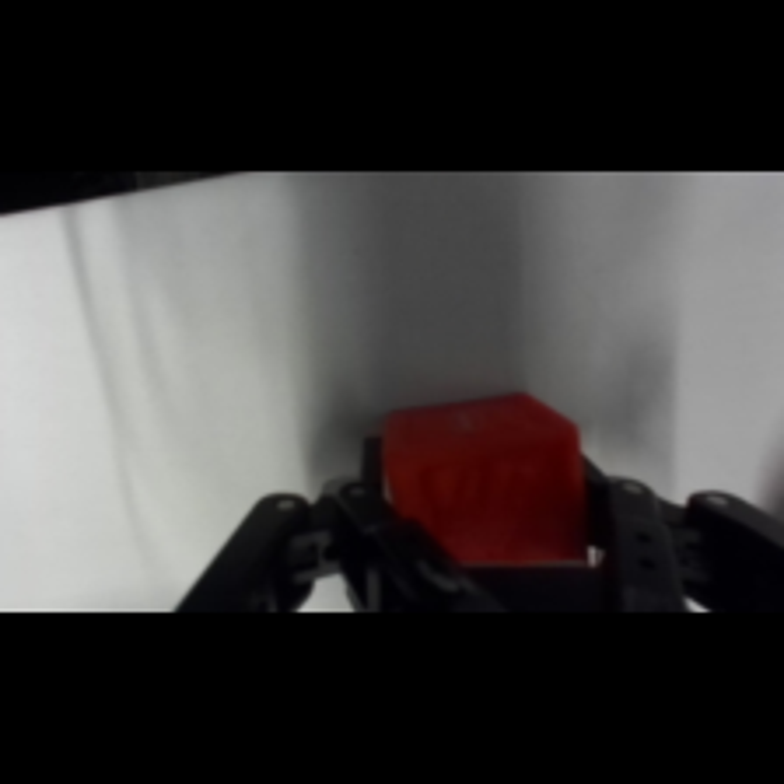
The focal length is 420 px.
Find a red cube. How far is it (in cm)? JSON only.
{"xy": [495, 484], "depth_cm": 11.5}
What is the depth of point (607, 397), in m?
0.162
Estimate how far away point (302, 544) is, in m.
0.104
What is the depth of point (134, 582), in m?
0.183
